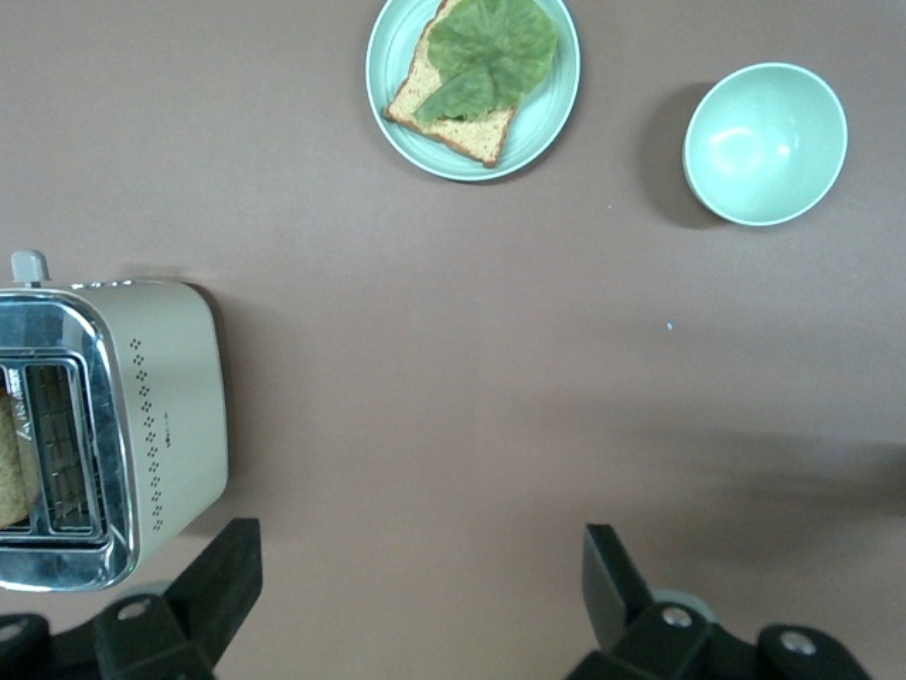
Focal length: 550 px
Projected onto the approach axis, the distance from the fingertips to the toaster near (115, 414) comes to 0.263m.
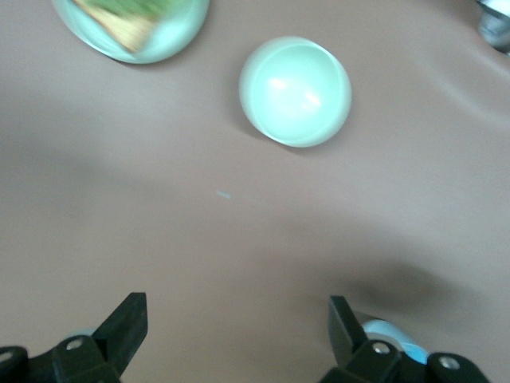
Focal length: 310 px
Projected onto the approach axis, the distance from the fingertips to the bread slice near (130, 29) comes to 0.285m.
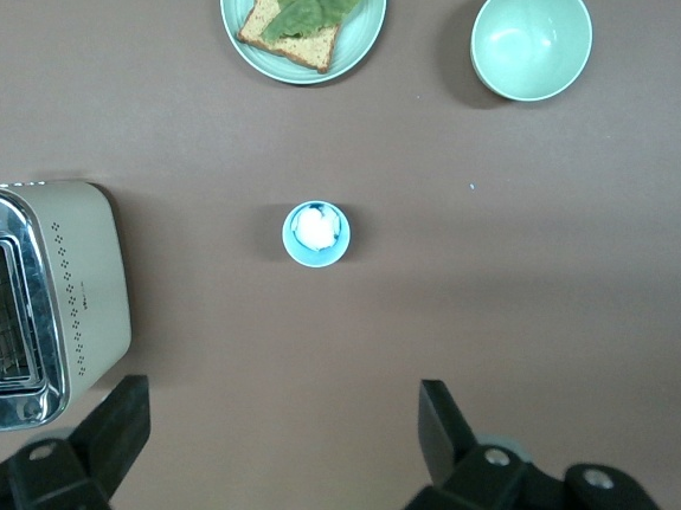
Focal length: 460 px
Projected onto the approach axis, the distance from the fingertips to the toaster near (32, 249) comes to 0.285m.
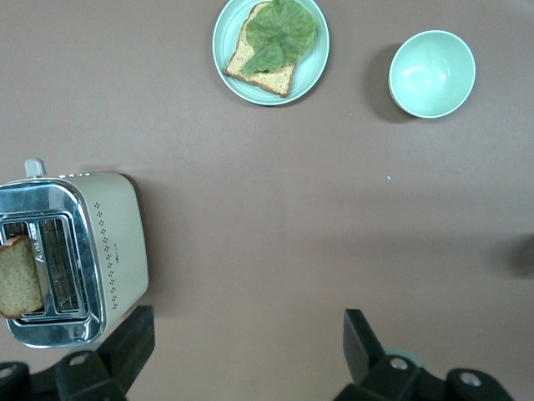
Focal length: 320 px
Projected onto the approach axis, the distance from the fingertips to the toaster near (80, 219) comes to 0.290m.
